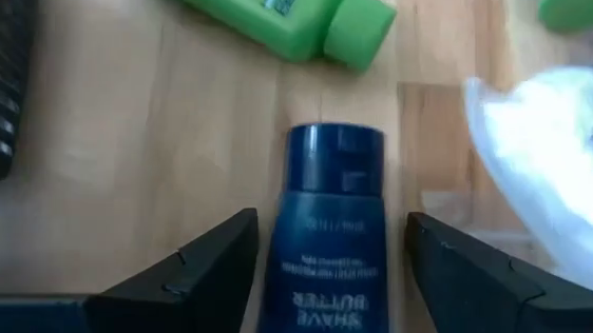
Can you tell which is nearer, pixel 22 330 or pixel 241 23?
pixel 22 330

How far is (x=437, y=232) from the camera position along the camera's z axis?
0.09m

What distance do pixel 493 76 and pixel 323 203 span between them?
8.8cm

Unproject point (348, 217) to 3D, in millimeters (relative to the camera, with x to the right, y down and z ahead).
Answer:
(14, 13, 89)

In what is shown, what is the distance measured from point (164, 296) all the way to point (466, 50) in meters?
0.13

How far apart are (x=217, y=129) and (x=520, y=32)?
123 mm

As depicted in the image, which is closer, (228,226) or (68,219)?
(228,226)

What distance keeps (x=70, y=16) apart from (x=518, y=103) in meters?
0.16

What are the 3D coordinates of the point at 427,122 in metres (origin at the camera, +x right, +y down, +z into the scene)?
(0.047, -0.016, 0.122)

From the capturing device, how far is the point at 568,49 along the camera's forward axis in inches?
5.16

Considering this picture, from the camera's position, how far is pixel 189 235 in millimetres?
111

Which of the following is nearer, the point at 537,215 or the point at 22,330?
the point at 22,330

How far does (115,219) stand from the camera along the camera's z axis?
112 mm

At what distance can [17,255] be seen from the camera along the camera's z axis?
0.356 ft

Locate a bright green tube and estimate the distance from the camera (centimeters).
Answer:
(278,11), 10.8 centimeters

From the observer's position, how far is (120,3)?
0.13 m

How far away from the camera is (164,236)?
11.1 cm

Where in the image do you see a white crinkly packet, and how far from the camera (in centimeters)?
(568, 160), 8.1 centimeters

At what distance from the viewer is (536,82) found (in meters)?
0.09
